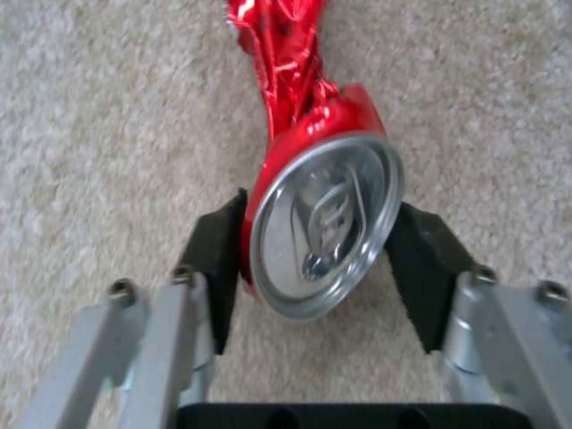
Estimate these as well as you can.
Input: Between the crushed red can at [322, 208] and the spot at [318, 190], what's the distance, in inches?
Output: That's roughly 0.2 inches.
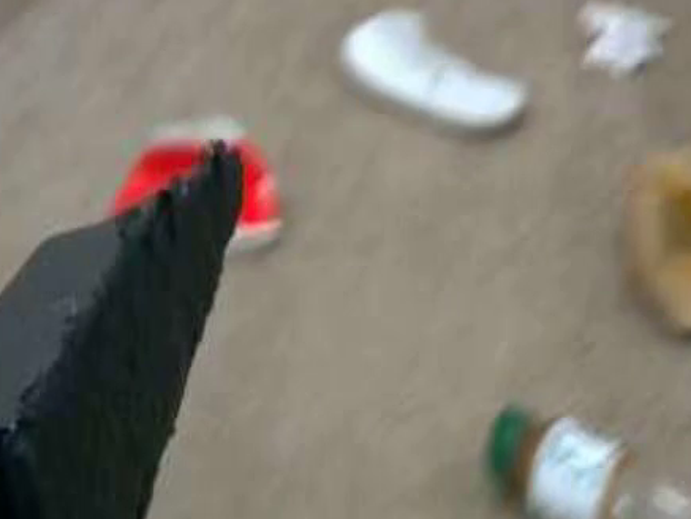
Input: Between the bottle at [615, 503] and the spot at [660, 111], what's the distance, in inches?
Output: That's roughly 17.8 inches.
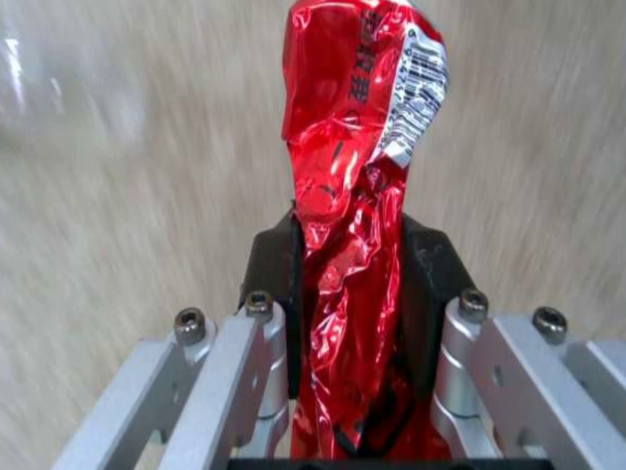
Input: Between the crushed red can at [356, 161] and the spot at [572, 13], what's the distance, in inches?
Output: That's roughly 9.3 inches.
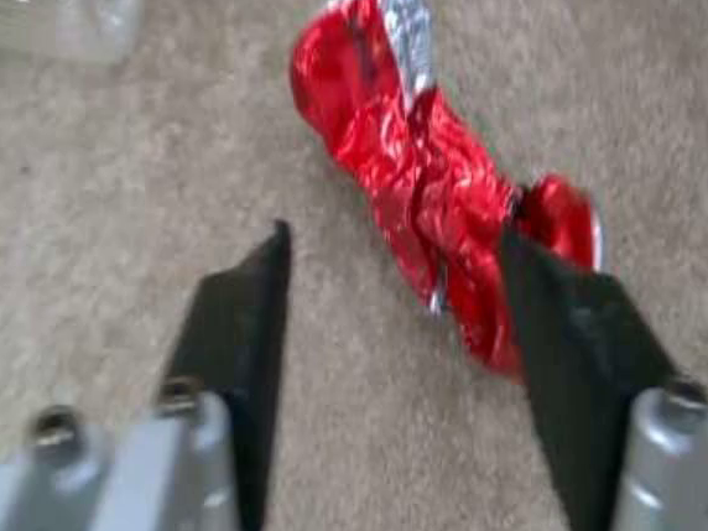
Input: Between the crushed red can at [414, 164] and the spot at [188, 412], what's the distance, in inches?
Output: That's roughly 4.7 inches.
